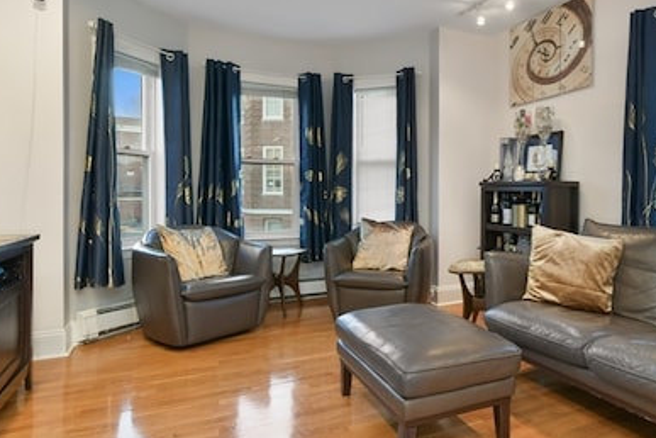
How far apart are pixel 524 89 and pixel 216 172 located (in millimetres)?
2930

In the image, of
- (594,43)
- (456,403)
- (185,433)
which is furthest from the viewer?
(594,43)

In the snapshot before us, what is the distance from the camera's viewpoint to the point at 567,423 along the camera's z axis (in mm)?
2090

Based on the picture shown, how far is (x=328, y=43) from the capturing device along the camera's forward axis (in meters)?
4.81

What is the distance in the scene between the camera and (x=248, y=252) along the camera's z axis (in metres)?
3.96

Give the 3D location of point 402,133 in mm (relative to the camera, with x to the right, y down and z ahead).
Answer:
(752, -848, 4456)

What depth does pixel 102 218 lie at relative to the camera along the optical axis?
12.1ft

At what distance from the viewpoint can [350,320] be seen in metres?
2.37

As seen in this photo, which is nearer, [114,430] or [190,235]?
[114,430]

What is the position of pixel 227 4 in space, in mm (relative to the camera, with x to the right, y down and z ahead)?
(-792, -1772, 3905)

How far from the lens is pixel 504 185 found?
3706 mm

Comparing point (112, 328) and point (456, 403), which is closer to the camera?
point (456, 403)

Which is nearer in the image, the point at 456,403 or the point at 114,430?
the point at 456,403

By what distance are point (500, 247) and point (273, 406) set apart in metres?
2.47

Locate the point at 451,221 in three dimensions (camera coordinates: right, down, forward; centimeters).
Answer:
(119, 2, 427)

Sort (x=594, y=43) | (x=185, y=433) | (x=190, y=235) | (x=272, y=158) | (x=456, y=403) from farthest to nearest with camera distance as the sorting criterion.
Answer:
1. (x=272, y=158)
2. (x=190, y=235)
3. (x=594, y=43)
4. (x=185, y=433)
5. (x=456, y=403)

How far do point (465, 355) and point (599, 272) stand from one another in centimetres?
110

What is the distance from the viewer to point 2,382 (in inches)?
96.6

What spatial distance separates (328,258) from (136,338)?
1.52m

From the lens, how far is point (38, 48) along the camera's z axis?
325 centimetres

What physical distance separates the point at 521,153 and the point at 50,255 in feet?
11.8

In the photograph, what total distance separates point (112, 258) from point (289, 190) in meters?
1.78

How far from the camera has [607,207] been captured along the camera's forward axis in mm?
3125
